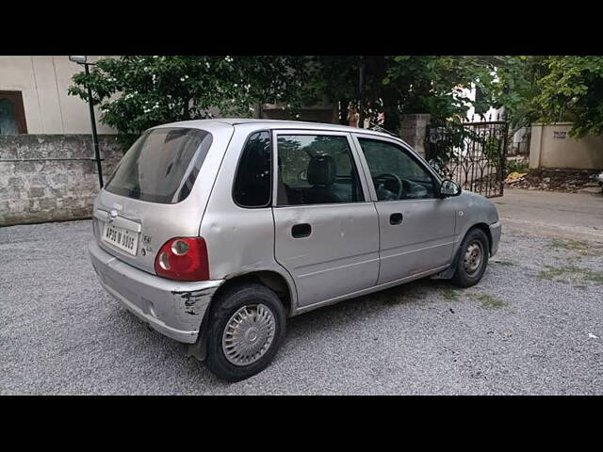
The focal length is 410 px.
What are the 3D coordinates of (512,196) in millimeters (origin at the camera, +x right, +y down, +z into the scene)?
(5612, -791, 11047)

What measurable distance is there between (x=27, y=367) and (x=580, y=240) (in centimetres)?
732

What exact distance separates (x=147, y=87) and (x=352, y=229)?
5.26 metres

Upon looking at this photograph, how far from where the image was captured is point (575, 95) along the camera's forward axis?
1095cm

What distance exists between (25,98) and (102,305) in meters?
5.62

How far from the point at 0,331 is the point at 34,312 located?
0.39 meters

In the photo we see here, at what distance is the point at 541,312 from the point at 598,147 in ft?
40.1

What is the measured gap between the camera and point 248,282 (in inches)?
111

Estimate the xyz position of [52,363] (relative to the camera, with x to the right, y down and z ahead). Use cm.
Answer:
(-179, 99, 297)

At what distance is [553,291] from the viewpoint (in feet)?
14.6

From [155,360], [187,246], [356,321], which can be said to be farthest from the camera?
[356,321]

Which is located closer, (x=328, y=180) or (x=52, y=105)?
(x=328, y=180)

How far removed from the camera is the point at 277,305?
2898 mm

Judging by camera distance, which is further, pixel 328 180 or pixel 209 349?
pixel 328 180

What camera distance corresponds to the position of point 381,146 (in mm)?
3736

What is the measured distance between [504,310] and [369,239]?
1629 mm

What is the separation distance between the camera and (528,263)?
17.7 ft

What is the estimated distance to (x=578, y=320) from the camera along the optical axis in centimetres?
374

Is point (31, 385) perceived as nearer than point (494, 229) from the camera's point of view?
Yes

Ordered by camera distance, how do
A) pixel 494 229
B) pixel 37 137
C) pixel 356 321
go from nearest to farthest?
pixel 356 321
pixel 494 229
pixel 37 137

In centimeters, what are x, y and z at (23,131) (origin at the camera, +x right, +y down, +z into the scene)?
(-510, -174, 760)

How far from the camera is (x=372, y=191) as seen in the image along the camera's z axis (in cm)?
349

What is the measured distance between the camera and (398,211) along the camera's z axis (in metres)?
3.62
